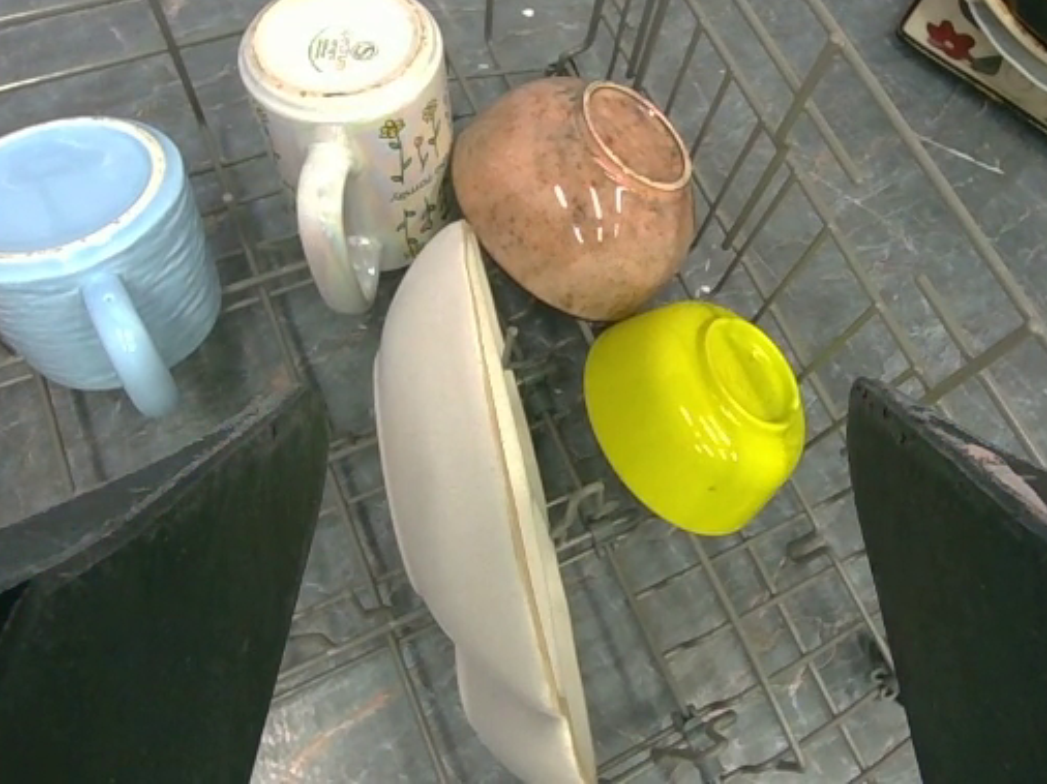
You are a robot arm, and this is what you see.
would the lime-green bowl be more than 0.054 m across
Yep.
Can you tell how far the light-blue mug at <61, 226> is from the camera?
0.355 m.
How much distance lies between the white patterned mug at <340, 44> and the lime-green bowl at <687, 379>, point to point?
0.207 m.
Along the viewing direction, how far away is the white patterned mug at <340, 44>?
0.384 m.
